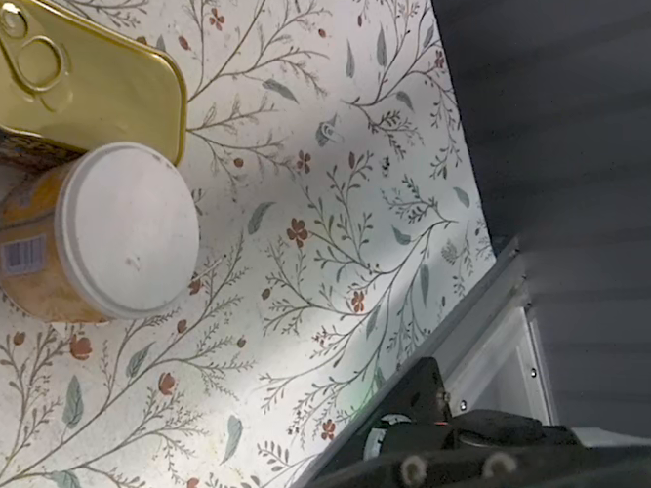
Input: Estimate how far from the lens the orange can @ [100, 235] is.
Output: 24.3 cm
Input: the depth at the gold tin @ [80, 74]?
Output: 27.5 cm
Input: Range to pixel [356, 242]?
Output: 49.9 cm
Input: the depth at pixel [172, 288]?
Output: 26.9 cm
Input: The orange can @ [100, 235] to the gold tin @ [80, 74], how far?
Output: 7.3 cm
Input: What's nearer the camera in this picture, pixel [627, 156] or pixel [323, 123]?
Output: pixel [323, 123]
Input: Depth estimate for pixel [212, 129], please.
Output: 39.6 cm
